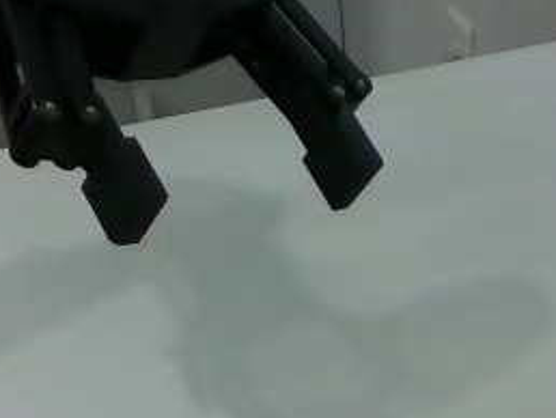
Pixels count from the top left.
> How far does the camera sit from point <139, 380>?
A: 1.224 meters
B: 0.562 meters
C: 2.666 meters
B: 0.562 meters
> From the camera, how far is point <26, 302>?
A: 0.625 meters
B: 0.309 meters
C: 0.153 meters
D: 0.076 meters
A: 0.625 meters
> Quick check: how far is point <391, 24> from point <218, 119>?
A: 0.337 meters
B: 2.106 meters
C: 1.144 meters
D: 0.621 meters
C: 1.144 meters
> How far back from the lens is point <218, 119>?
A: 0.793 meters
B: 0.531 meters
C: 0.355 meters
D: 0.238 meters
A: 0.793 meters
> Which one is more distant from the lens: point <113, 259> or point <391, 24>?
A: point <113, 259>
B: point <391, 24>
B: point <391, 24>
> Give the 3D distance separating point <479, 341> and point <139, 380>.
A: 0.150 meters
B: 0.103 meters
A: 0.150 meters
